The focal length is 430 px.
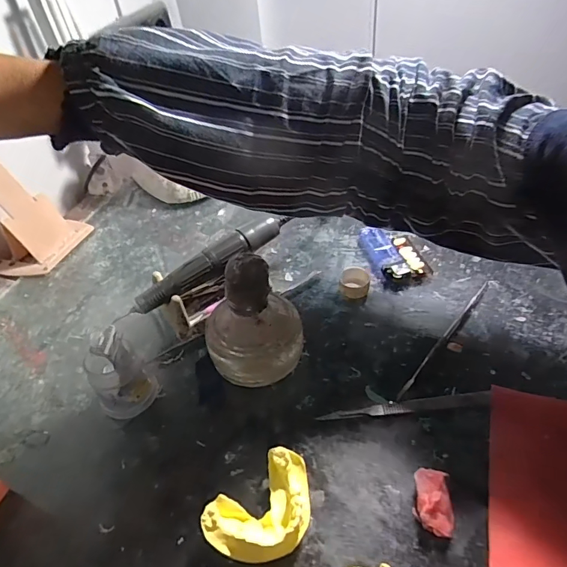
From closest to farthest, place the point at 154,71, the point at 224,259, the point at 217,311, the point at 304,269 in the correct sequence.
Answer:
the point at 154,71, the point at 217,311, the point at 224,259, the point at 304,269

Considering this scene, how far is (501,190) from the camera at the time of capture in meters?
0.257

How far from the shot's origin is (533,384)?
318mm

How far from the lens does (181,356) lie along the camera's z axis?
37.0 cm

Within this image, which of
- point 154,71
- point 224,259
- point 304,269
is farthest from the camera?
point 304,269

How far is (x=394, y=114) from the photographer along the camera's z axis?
0.913 ft

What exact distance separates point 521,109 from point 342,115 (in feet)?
0.358

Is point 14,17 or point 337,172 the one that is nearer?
point 337,172

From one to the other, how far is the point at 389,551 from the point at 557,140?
0.836 ft

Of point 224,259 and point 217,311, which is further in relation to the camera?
point 224,259

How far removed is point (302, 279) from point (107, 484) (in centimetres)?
23.7

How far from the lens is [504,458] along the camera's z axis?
284 mm

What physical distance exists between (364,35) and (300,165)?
2.577 ft

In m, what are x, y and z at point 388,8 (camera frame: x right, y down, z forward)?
(0.197, -0.517, 0.805)

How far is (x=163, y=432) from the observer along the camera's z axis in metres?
0.318

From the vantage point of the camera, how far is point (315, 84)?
0.816ft

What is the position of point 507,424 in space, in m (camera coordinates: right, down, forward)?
(0.155, 0.097, 0.296)

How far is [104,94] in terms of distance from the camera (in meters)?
0.190

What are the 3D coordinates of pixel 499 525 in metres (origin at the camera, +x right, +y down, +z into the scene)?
(0.130, 0.146, 0.258)

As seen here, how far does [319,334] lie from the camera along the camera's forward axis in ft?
1.216

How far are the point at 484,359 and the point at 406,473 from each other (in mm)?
115

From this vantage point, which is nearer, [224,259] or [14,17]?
[224,259]

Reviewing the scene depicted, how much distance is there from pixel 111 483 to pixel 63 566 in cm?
5.0
